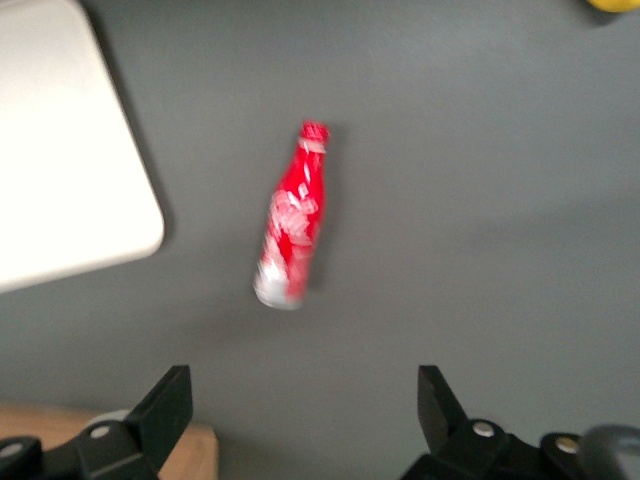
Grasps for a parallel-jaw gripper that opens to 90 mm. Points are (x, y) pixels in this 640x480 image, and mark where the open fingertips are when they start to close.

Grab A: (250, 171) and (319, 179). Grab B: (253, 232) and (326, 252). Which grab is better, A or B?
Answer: B

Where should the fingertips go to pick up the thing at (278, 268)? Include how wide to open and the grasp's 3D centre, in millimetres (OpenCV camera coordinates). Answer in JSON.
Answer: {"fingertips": [[262, 213], [328, 228]], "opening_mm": 71, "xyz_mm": [-31, -21, 408]}

